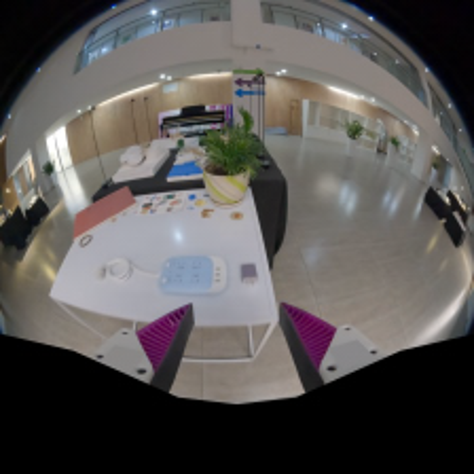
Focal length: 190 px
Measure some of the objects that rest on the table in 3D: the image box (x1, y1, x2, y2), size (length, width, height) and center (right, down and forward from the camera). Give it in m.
blue power strip: [159, 256, 226, 294]; [0.172, 0.109, 0.036]; [-0.116, 0.104, 0.474] m

